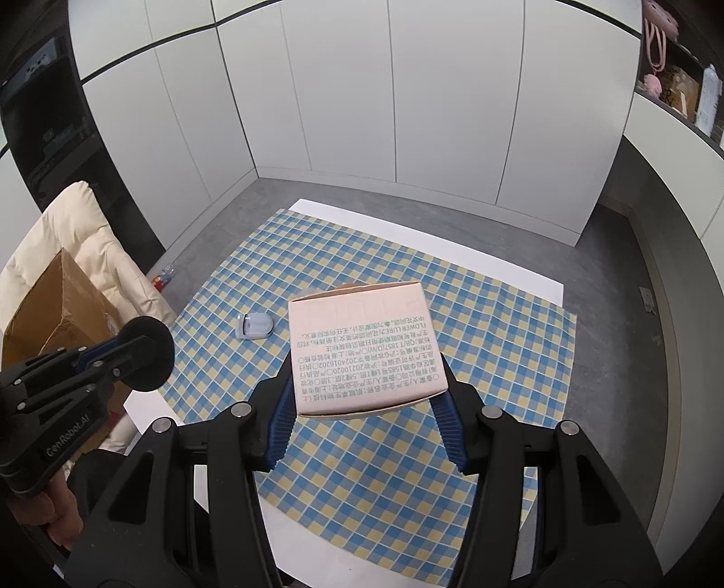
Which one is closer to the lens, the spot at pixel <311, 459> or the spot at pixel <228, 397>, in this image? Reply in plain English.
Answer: The spot at pixel <311, 459> is closest.
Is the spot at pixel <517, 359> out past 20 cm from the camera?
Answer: Yes
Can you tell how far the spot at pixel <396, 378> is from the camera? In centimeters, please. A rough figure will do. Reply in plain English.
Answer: Its depth is about 9 cm.
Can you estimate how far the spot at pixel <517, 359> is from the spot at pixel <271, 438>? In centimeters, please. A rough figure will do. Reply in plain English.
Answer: roughly 35 cm
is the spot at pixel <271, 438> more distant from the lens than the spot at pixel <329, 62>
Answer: No
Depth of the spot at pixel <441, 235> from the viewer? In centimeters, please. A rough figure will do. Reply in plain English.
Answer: 112 cm, roughly.
